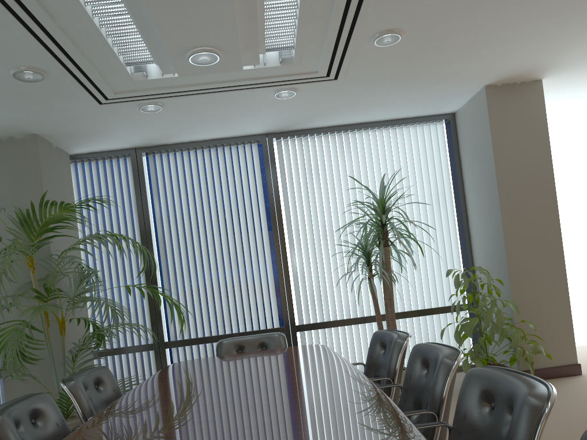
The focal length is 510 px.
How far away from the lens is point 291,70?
4.35 m

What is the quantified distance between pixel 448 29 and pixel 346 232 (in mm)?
2659

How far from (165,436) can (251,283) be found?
391 centimetres

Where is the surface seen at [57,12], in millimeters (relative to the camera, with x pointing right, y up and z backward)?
(-1377, 1200, -3113)

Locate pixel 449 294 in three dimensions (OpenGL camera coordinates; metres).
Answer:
(1.86, -0.89, -6.03)

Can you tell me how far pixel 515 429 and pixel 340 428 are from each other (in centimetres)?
61

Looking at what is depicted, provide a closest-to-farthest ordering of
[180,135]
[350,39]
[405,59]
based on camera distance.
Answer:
[350,39] < [405,59] < [180,135]

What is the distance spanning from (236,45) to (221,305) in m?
3.36

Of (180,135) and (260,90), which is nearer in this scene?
(260,90)

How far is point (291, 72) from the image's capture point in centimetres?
441

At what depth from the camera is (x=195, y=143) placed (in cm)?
601

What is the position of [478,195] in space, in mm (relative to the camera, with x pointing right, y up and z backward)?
(2051, 269, -5695)

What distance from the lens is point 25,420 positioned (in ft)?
8.60

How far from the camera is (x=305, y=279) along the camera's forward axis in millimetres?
5965

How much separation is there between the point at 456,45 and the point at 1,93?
143 inches

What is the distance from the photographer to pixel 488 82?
5.27 meters

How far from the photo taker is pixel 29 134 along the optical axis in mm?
5083

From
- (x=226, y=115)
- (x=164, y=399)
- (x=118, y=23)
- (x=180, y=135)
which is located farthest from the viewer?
(x=180, y=135)

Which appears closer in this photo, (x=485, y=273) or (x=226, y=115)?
(x=485, y=273)

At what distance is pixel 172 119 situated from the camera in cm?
518

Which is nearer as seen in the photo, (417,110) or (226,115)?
(226,115)

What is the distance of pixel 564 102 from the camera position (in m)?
6.35

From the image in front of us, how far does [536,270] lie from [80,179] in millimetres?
5125
